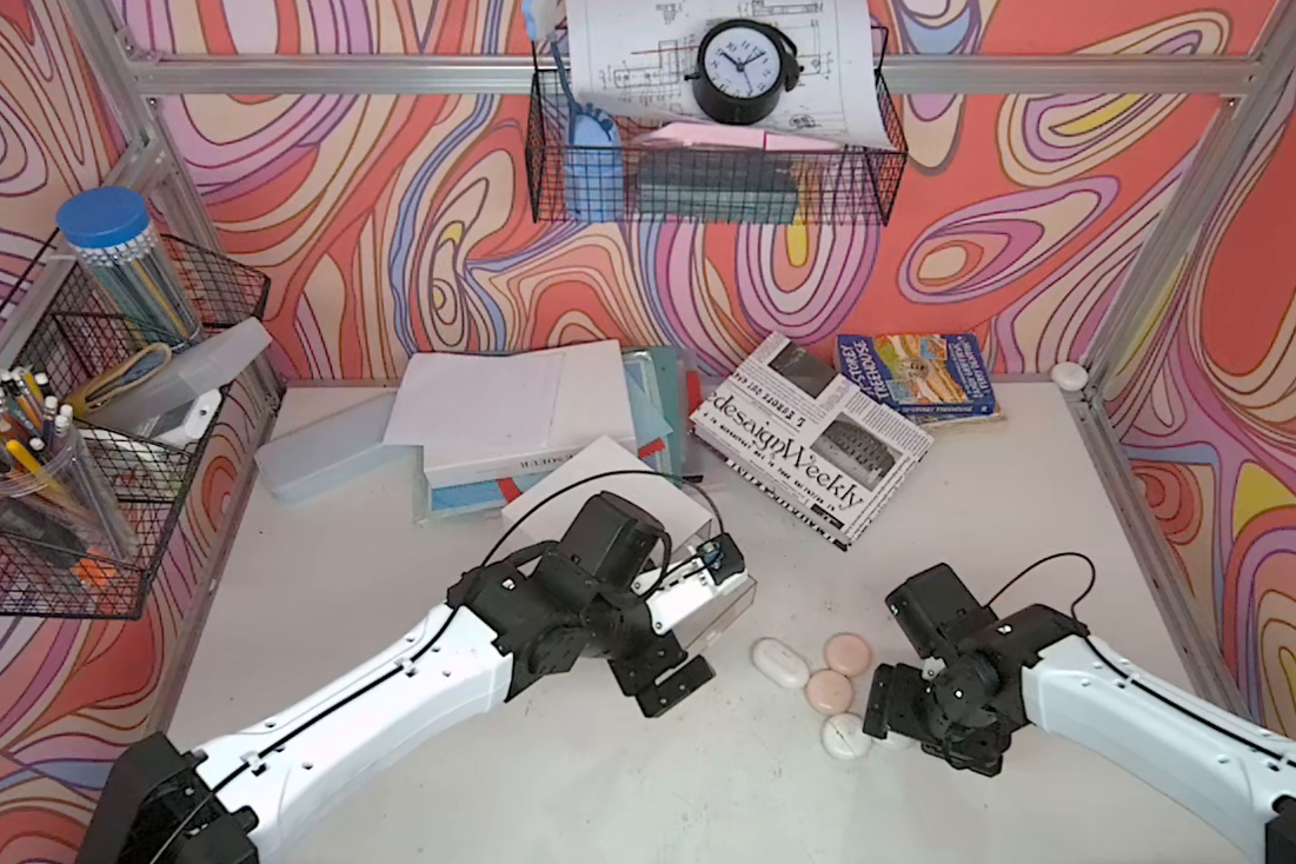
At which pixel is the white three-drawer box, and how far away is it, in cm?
(683, 520), 92.1 cm
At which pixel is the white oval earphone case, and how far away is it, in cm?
(779, 662), 93.4 cm
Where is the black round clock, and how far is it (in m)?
(746, 68), 0.812 m
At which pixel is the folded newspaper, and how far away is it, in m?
(823, 452), 1.068 m
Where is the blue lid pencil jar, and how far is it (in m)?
(107, 228), 0.705 m
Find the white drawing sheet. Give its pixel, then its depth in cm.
(636, 40), 85.1 cm
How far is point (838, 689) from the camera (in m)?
0.919
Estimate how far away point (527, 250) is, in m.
1.113
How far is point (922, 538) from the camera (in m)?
1.064
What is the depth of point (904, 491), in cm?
109.2
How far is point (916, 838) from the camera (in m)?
0.845
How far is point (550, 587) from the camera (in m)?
0.622
